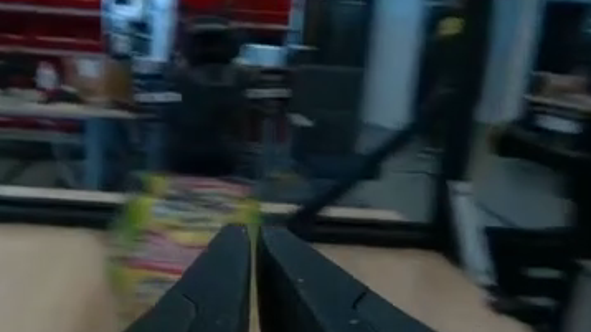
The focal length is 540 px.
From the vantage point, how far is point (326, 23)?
4.393 meters

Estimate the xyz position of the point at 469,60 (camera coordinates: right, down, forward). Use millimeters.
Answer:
(239, -148, 792)

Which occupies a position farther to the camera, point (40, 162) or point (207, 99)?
point (40, 162)

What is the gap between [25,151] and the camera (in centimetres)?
354.8

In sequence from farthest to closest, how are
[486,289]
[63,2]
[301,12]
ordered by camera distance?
[301,12] → [63,2] → [486,289]

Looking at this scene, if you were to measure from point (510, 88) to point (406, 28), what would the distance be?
3.022 feet

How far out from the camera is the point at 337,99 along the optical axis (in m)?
3.716

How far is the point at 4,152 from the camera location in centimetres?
350.3

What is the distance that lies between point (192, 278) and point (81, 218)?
735 mm

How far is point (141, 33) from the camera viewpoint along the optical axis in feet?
8.215

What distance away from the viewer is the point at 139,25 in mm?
2508

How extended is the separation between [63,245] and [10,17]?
10.948ft

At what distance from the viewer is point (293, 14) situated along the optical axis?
425.4 cm

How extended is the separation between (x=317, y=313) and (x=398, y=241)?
0.785 m

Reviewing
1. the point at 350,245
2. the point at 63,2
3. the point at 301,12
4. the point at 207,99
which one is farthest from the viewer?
the point at 301,12

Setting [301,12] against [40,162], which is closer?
[40,162]

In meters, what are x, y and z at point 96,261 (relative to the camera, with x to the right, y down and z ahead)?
(-0.247, 0.120, 0.637)

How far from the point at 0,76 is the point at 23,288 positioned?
2545 mm

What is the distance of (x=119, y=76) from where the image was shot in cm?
232.0

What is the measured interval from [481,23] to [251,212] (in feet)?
1.435

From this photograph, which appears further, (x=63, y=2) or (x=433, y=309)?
(x=63, y=2)

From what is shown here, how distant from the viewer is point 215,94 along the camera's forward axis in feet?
1.892

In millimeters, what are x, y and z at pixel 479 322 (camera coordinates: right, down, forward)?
(199, 173, 628)
